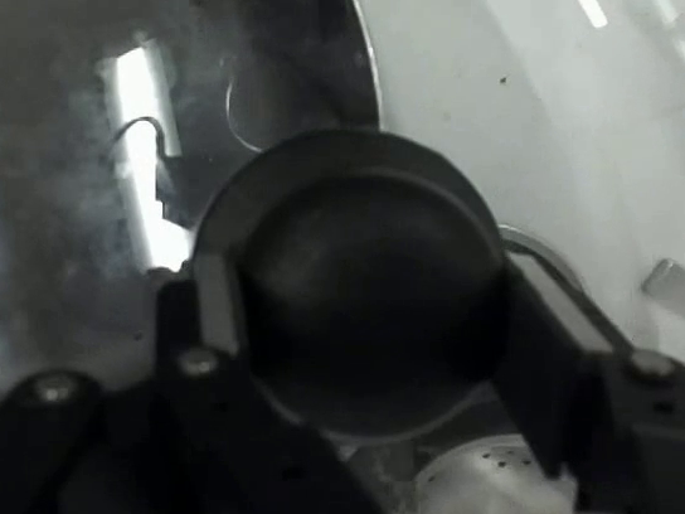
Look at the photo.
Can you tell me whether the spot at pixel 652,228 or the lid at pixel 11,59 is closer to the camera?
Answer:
The lid at pixel 11,59 is nearer.
